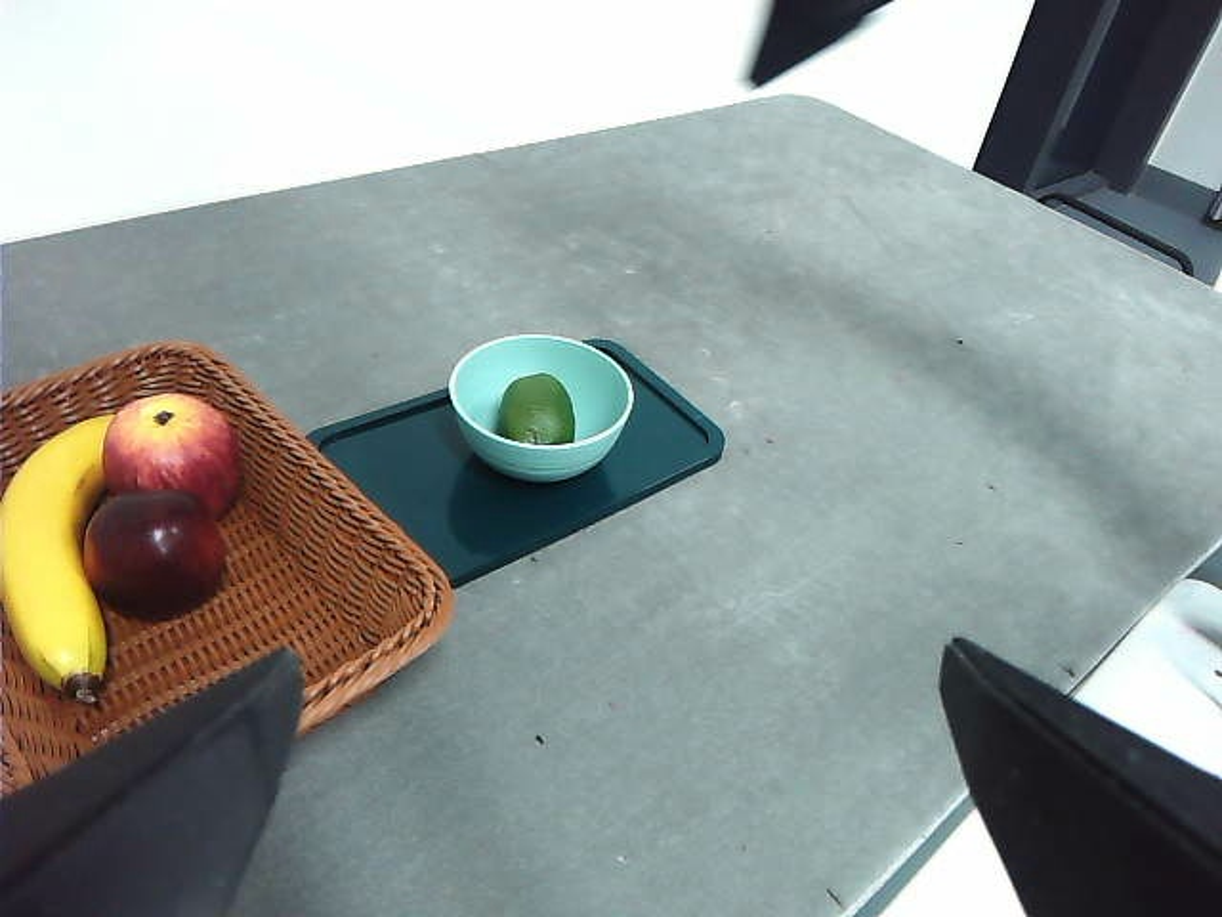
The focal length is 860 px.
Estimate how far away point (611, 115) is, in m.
1.041
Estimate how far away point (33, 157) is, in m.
0.682
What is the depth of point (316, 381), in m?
0.632
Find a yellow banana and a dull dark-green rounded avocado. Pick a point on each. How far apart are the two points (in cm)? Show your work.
Yellow banana: at (48, 554), depth ~ 42.8 cm
Dull dark-green rounded avocado: at (537, 405), depth ~ 57.0 cm
Gap across the image ~ 24.0 cm
Depth gap = 57.0 - 42.8 = 14.2 cm
Straight-line distance = sqrt(gap across the image**2 + depth gap**2) = sqrt(24.0**2 + 14.2**2) = 27.9 cm
